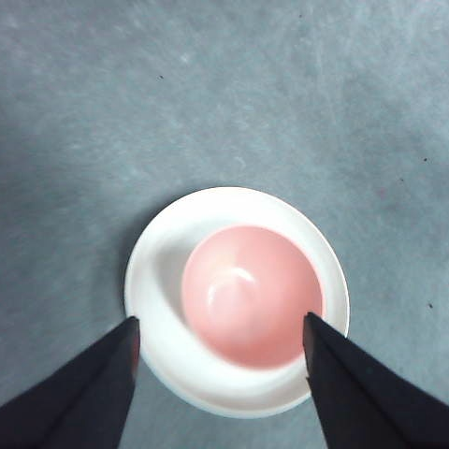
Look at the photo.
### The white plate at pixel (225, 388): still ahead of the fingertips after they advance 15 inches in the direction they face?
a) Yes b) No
b

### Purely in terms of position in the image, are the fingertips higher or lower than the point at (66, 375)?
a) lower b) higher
b

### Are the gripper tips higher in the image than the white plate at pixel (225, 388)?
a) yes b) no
a

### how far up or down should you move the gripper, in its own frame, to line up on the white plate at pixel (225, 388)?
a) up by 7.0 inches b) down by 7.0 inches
b

